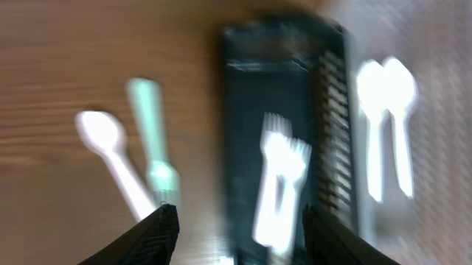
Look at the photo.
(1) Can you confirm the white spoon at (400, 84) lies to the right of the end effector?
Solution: yep
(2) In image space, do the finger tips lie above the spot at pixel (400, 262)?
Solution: yep
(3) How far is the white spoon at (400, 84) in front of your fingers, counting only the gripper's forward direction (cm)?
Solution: 24.4
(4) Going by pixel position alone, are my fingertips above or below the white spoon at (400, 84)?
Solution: below
